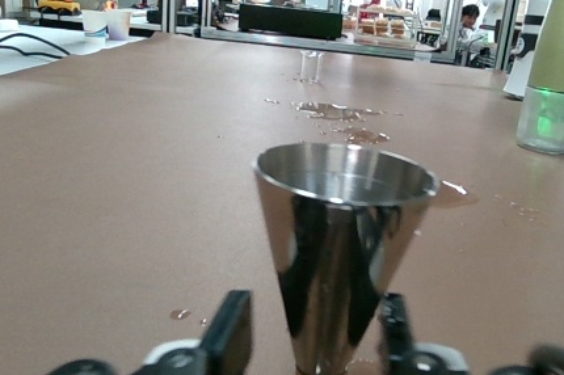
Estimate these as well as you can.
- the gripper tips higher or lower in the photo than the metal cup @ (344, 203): lower
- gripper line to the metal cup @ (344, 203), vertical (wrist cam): 0.053 m up
